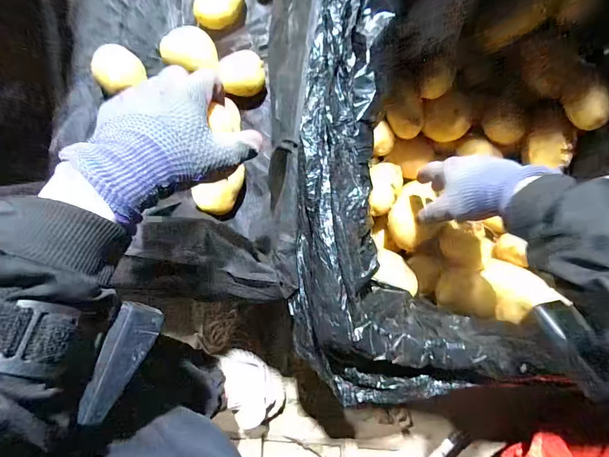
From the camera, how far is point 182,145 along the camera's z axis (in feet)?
0.762

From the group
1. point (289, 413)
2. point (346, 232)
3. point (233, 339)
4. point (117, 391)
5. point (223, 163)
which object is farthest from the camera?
point (289, 413)

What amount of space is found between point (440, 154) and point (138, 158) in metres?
0.455

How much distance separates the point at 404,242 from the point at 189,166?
0.347m

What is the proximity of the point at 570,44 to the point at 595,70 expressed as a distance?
42 millimetres

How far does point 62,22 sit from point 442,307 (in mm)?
631

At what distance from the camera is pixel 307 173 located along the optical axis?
0.334 metres

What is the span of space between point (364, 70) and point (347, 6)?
0.198ft

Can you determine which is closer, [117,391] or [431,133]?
[117,391]

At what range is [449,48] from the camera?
18.40 inches

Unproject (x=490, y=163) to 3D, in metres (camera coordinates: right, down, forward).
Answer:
(0.178, -0.062, 0.367)

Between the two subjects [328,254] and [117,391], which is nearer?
[117,391]

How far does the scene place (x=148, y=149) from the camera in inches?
8.67

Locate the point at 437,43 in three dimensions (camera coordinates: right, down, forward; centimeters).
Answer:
(16.1, -22.5, 46.3)

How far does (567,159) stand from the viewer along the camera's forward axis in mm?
484

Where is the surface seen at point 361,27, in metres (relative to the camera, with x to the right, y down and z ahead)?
(0.048, -0.172, 0.323)

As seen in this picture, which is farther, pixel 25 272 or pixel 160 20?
pixel 160 20

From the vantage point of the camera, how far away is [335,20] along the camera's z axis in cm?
31.8

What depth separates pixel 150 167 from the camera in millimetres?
219

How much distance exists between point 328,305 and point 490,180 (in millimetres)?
180

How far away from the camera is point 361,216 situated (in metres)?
0.317

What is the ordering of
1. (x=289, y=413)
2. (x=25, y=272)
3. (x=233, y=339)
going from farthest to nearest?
(x=289, y=413) > (x=233, y=339) > (x=25, y=272)

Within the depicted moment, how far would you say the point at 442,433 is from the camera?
0.639 m
